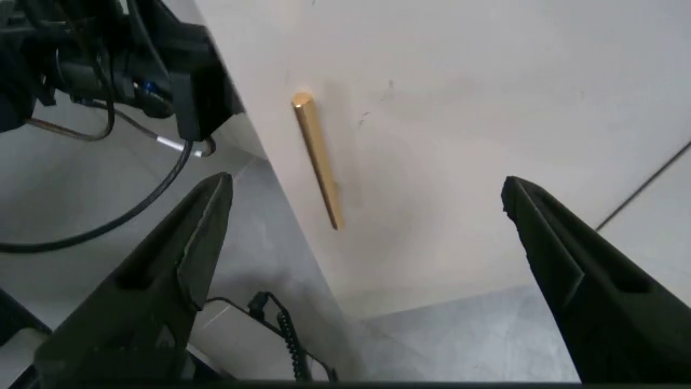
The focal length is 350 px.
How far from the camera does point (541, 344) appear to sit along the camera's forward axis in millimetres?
732

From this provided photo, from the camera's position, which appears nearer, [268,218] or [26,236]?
[26,236]

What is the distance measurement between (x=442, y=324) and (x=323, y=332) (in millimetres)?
267

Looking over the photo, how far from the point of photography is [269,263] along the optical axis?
0.912m

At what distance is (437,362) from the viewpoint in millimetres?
742

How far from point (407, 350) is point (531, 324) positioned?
0.892ft

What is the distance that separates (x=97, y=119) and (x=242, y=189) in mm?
425

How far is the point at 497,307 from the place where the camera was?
0.782 meters

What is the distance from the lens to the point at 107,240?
2.639 feet

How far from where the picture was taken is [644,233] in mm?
530

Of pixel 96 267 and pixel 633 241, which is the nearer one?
pixel 633 241

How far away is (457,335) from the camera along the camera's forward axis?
76.4cm

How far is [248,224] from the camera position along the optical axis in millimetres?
980

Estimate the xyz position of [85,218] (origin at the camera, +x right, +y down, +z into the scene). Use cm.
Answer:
(-54.0, 5.4, 72.8)

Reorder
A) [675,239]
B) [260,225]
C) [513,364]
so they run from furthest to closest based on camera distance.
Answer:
[260,225]
[513,364]
[675,239]

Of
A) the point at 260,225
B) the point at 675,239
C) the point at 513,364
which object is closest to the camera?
the point at 675,239

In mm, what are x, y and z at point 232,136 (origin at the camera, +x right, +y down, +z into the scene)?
(-309, -155, 968)

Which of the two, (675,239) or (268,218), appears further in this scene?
(268,218)

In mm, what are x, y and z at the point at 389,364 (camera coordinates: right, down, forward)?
(93, 366, 750)

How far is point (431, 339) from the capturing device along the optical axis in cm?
76.6

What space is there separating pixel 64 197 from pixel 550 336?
1.018 m

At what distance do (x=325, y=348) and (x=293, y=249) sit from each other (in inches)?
10.23

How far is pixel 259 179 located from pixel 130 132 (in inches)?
15.14
